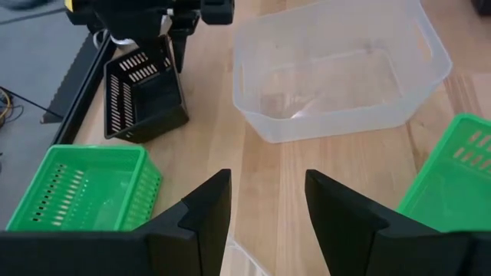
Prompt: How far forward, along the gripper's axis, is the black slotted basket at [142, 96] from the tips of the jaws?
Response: 12.7 in forward.

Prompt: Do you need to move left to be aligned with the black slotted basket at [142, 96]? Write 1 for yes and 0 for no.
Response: 1

